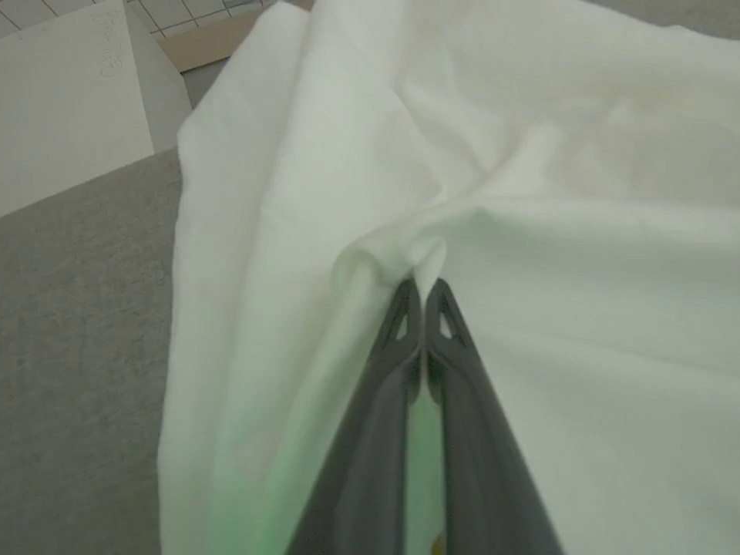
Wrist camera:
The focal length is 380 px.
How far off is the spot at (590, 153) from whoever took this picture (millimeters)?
152

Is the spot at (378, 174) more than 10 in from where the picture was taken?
Nope.

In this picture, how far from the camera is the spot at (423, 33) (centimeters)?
17.7

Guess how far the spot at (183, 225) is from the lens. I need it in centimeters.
15.3

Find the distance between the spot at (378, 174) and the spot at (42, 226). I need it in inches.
5.2

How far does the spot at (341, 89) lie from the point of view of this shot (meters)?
0.167

